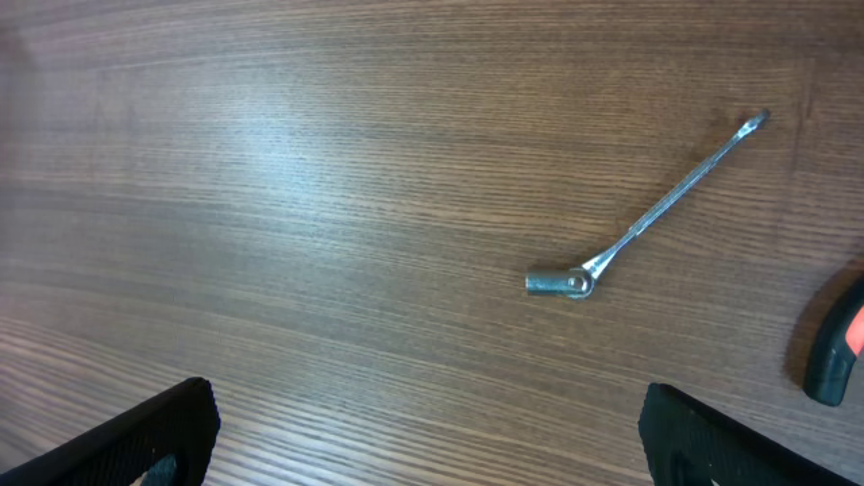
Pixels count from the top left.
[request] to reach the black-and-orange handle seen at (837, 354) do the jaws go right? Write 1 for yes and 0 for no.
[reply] 1
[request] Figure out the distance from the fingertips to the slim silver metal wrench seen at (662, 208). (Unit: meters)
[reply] Around 0.185 m to the slim silver metal wrench seen at (662, 208).
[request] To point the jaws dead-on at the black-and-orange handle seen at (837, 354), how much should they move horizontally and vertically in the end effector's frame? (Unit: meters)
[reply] To center the black-and-orange handle seen at (837, 354) on the tool axis, the gripper moves 0.184 m right and 0.057 m down.
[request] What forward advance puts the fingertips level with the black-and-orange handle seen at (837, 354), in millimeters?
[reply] 87 mm along the approach axis.
